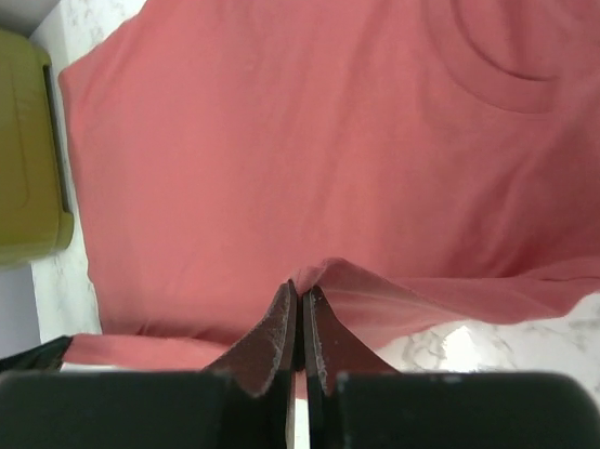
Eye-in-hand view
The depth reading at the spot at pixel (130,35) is 20.4 inches.
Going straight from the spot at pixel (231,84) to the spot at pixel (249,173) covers 3.5 inches.
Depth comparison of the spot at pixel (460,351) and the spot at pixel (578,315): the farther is the spot at pixel (460,351).
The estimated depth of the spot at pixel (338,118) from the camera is 13.2 inches.
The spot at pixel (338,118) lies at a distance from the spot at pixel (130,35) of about 13.0 inches.
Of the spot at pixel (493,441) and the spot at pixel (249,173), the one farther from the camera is the spot at pixel (249,173).
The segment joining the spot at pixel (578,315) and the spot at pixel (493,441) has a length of 10.1 inches.
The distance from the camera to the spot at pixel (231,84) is 16.2 inches.
